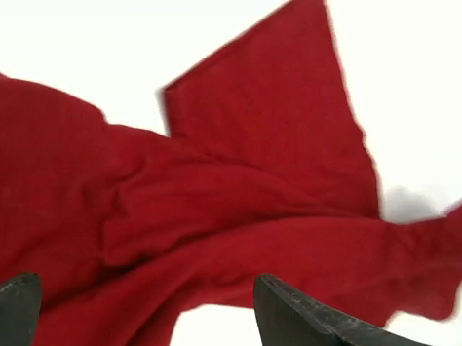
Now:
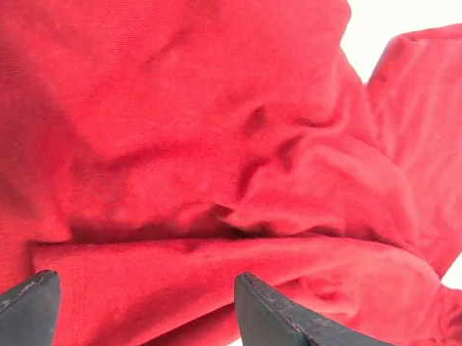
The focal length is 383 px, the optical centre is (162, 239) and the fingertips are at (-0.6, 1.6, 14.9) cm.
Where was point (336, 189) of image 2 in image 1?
[188, 204]
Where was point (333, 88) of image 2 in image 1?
[116, 152]
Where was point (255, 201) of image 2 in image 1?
[117, 244]
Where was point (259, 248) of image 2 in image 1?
[143, 272]
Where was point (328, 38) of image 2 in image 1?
[89, 131]
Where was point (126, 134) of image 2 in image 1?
[8, 244]
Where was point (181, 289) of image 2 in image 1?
[106, 326]
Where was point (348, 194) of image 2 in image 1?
[202, 201]
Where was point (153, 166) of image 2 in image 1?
[37, 255]
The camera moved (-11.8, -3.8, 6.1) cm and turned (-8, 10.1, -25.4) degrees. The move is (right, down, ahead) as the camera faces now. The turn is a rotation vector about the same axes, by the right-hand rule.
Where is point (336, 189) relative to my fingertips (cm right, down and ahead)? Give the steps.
Match in image 1: (188, 204)
Lens distortion: small
Corrected for the turn = (188, 204) rotated by (8, -10.1, 25.4) degrees = (147, 151)
Shift in x = 147 − 336 = -189 px
Pixels from centre = 147 − 162 = -15 px
Depth = (focal length × move right − pixels from centre × move ahead) ÷ shift = (383 × (-11.8) − (-15) × 6.1) ÷ (-189) = (-4519.4 − (-91.5)) ÷ (-189) = -4427.9 ÷ (-189) = 23.4 cm
Right of the camera = (x − centre x) × depth ÷ focal length = (336 − 162) × 23.4 ÷ 383 = 10.6 cm
Down from the camera = (y − centre y) × depth ÷ focal length = (189 − 239) × 23.4 ÷ 383 = -3.1 cm
Offset = (right, down, depth) − fingertips = (10.6, -3.1, 23.4) − (-0.6, 1.6, 14.9) = (11.2, -4.7, 8.5) cm
Would the fingertips close on that exact spot? no
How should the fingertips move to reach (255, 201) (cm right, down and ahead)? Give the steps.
Match in image 1: (117, 244)
Lens distortion: small
Corrected for the turn = (117, 244) rotated by (8, -10.1, 25.4) degrees = (62, 155)
Shift in x = 62 − 255 = -193 px
Pixels from centre = 62 − 162 = -100 px
Depth = (focal length × move right − pixels from centre × move ahead) ÷ shift = (383 × (-11.8) − (-100) × 6.1) ÷ (-193) = (-4519.4 − (-610)) ÷ (-193) = -3909.4 ÷ (-193) = 20.3 cm
Right of the camera = (x − centre x) × depth ÷ focal length = (255 − 162) × 20.3 ÷ 383 = 4.9 cm
Down from the camera = (y − centre y) × depth ÷ focal length = (201 − 239) × 20.3 ÷ 383 = -2.0 cm
Offset = (right, down, depth) − fingertips = (4.9, -2.0, 20.3) − (-0.6, 1.6, 14.9) = (5.5, -3.6, 5.4) cm
Would the fingertips close on that exact spot? no
